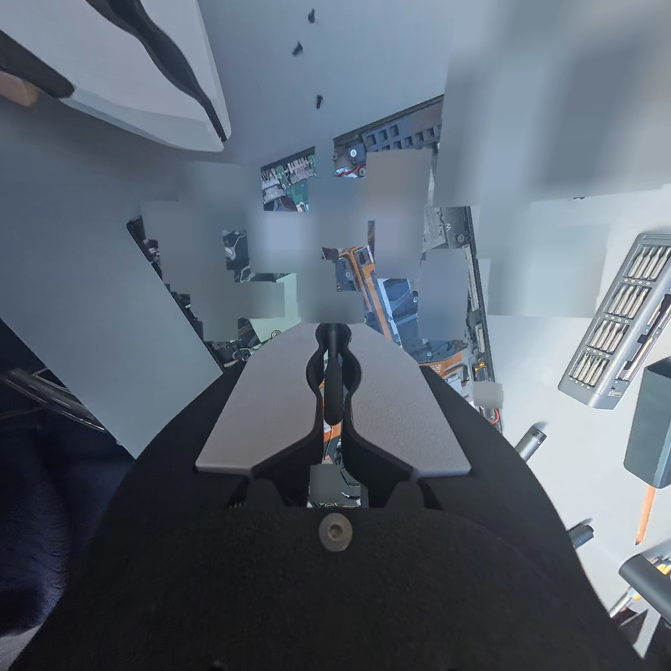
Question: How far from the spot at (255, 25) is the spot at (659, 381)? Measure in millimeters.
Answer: 517 mm

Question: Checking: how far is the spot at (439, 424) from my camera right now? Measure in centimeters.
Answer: It's roughly 7.4 cm from the lens.

